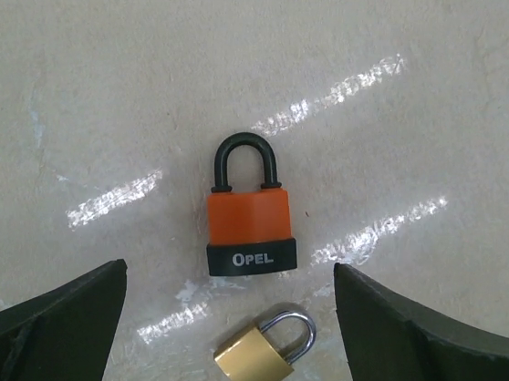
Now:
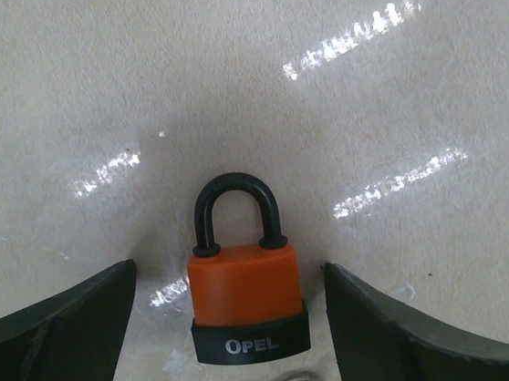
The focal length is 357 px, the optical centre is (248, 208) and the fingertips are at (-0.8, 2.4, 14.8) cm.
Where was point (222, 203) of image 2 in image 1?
[234, 157]
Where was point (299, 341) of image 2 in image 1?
[289, 259]
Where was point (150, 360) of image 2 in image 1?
[167, 288]
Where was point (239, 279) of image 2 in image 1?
[244, 207]
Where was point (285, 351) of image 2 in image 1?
[277, 266]
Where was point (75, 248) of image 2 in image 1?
[120, 189]
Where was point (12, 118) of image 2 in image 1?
[87, 86]
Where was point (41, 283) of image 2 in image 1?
[90, 217]
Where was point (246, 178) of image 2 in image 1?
[253, 137]
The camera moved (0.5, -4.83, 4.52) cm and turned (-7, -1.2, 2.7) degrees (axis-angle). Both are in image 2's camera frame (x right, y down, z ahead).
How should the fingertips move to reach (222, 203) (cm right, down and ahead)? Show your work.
Same point in image 1: (234, 157)
Lens distortion: small
Without the rotation = (234, 157) rotated by (7, 1.2, -2.7) degrees = (238, 112)
Shift in y = 112 - 203 = -91 px
Pixels from centre = 112 - 208 = -96 px
Depth = (focal length * move down - pixels from centre * move ahead) / shift = (357 * (-4.83) - (-96) * 4.52) / (-91) = (-1724.31 - (-433.92)) / (-91) = -1290.39 / (-91) = 14.2 cm
Right of the camera = (x - centre x) * depth / focal length = (222 - 248) * 14.2 / 357 = -1.0 cm
Down from the camera = (y - centre y) * depth / focal length = (203 - 208) * 14.2 / 357 = -0.2 cm
Offset = (right, down, depth) - fingertips = (-1.0, -0.2, 14.2) - (-0.8, 2.4, 14.8) = (-0.2, -2.6, -0.6) cm
Between the fingers? no
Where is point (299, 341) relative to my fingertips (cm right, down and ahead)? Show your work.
Same point in image 1: (289, 259)
Lens distortion: small
Without the rotation = (289, 259) rotated by (7, 1.2, -2.7) degrees = (297, 213)
Shift in y = 213 - 341 = -128 px
Pixels from centre = 213 - 208 = 5 px
Depth = (focal length * move down - pixels from centre * move ahead) / shift = (357 * (-4.83) - 5 * 4.52) / (-128) = (-1724.31 - 22.6) / (-128) = -1746.91 / (-128) = 13.6 cm
Right of the camera = (x - centre x) * depth / focal length = (299 - 248) * 13.6 / 357 = 1.9 cm
Down from the camera = (y - centre y) * depth / focal length = (341 - 208) * 13.6 / 357 = 5.1 cm
Offset = (right, down, depth) - fingertips = (1.9, 5.1, 13.6) - (-0.8, 2.4, 14.8) = (2.7, 2.7, -1.2) cm
Between the fingers? maybe
